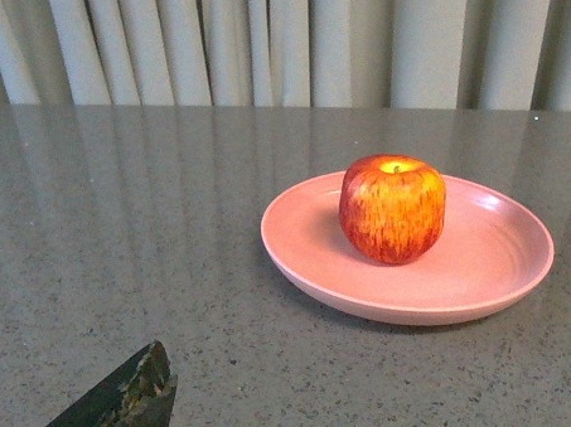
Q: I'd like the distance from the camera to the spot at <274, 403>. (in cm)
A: 23.6 cm.
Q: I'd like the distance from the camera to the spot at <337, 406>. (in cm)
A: 23.2 cm.
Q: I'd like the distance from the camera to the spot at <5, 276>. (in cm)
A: 34.8 cm.
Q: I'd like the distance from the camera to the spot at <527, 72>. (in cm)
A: 67.9 cm.
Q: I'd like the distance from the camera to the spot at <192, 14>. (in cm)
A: 68.2 cm.
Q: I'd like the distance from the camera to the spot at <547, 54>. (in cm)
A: 69.0 cm.
